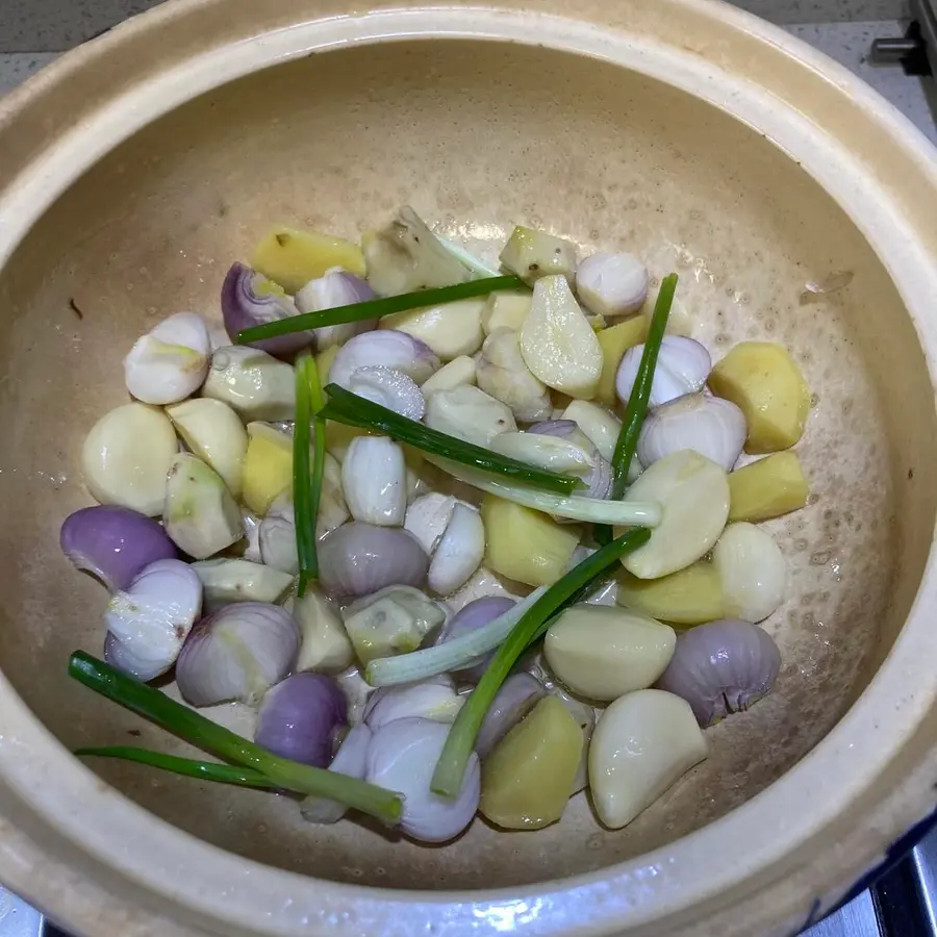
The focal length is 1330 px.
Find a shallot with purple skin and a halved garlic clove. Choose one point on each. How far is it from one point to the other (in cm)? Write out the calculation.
Shallot with purple skin: at (722, 668), depth ≈ 27.1 cm
Halved garlic clove: at (640, 753), depth ≈ 26.3 cm
Offset across the image ≈ 2.4 cm
Depth offset = 27.1 - 26.3 = 0.8 cm
Straight-line distance = sqrt(offset across the image^2 + depth offset^2) = sqrt(2.4^2 + 0.8^2) = 2.5 cm
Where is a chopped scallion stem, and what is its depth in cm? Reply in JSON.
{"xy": [231, 741], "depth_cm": 25.9}
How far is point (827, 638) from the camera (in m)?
0.28
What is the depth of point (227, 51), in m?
0.31
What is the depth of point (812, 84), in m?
0.29
